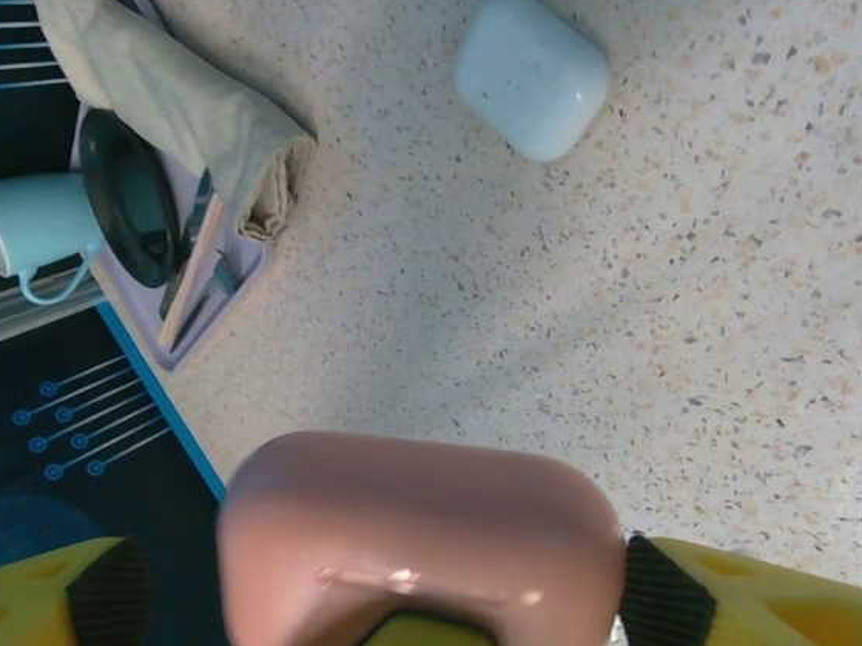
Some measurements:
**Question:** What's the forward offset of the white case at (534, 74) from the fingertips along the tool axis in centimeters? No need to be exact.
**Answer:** Around 16cm to go.

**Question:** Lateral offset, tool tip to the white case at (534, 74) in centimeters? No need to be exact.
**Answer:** About 5cm to the right.

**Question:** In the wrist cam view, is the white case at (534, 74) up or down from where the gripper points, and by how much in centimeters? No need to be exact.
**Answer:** Moving 6cm up aligns it.

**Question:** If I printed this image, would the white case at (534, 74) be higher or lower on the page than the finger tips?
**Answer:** In the image, the white case at (534, 74) appears higher than the finger tips.

